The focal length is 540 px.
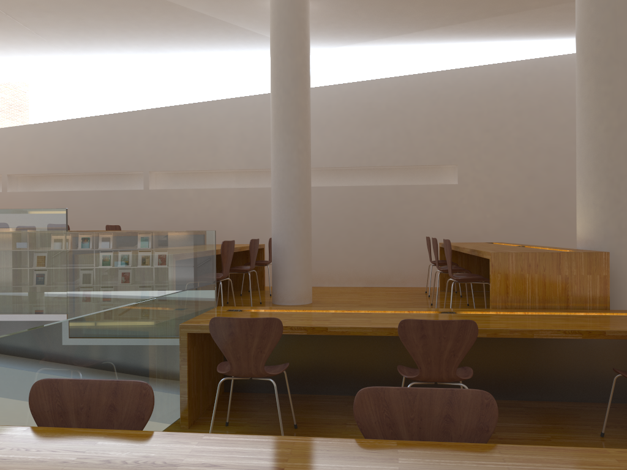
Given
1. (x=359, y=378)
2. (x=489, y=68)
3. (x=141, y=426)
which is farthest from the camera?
(x=489, y=68)

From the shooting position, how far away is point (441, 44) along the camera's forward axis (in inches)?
285

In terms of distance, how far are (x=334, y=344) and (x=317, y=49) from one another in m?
4.88

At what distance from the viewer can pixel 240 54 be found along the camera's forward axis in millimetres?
7575

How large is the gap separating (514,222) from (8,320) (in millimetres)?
5883

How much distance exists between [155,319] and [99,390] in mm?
1404

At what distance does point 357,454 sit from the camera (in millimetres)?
1284

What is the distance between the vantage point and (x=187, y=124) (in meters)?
7.70

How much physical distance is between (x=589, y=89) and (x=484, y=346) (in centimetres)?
211

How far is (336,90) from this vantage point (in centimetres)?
744

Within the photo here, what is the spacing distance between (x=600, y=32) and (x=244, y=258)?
15.3 ft

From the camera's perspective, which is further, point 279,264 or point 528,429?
point 279,264

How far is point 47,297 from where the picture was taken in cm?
394

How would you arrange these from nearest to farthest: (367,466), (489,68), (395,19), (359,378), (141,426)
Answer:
(367,466)
(141,426)
(359,378)
(395,19)
(489,68)

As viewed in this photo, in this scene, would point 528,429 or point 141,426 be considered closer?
point 141,426

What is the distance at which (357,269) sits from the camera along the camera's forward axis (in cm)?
743

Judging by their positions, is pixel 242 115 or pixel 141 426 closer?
pixel 141 426

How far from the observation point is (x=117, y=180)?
806 cm

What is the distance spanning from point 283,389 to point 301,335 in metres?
0.40

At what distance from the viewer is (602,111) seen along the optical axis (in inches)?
158

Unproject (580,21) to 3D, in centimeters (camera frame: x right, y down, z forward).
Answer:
(204, -163, 416)

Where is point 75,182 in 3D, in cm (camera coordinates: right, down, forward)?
(-357, -79, 814)

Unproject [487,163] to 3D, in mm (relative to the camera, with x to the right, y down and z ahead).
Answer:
(2306, -948, 7214)
